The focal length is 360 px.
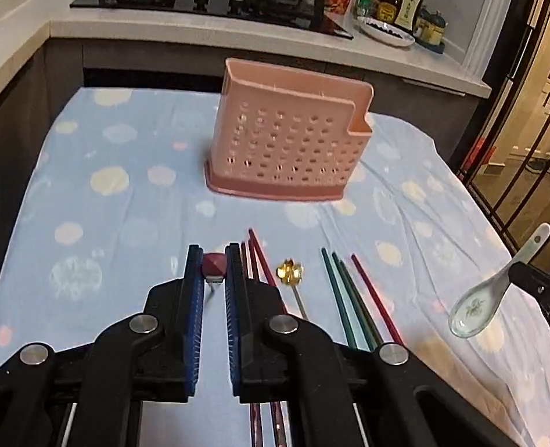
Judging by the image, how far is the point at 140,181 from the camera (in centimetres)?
39.3

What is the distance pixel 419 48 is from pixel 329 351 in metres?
1.282

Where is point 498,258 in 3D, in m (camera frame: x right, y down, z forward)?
(0.355, 0.069, 0.488)

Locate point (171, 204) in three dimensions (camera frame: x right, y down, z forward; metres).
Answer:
(-0.114, -0.021, 0.387)

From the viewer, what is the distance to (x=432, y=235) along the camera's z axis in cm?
47.6

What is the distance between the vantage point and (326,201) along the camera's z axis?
466mm

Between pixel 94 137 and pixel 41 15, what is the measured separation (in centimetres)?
44.8

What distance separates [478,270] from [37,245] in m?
0.547

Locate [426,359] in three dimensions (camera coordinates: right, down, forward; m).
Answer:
(0.162, 0.147, 0.337)

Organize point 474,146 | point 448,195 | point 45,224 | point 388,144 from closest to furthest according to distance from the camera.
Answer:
point 45,224
point 448,195
point 388,144
point 474,146

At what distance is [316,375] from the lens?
6.4 centimetres

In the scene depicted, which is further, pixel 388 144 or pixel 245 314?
pixel 388 144

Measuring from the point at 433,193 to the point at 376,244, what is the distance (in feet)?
0.636

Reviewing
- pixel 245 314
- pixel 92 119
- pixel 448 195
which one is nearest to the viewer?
pixel 245 314

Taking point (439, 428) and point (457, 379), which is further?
point (457, 379)

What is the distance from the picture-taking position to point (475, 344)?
363mm

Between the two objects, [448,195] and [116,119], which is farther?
[448,195]

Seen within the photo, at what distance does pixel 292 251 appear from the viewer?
1.281 feet

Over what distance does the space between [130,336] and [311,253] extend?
335 millimetres

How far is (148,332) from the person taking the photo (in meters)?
0.072

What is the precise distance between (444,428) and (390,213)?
0.452 m

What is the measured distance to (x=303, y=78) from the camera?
38.9 centimetres

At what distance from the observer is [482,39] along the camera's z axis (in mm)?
965
